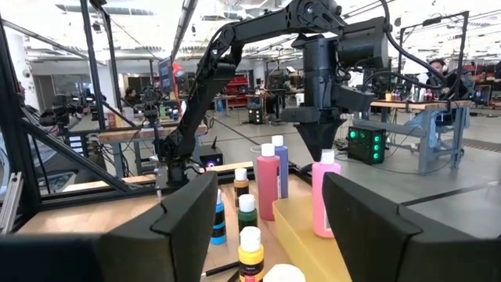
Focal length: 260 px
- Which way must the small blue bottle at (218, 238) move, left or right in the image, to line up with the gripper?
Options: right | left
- right
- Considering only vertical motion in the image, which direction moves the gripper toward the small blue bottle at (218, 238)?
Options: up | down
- down
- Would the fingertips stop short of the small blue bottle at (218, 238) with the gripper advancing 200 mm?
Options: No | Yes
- Yes
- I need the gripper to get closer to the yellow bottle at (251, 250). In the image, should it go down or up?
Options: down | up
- down
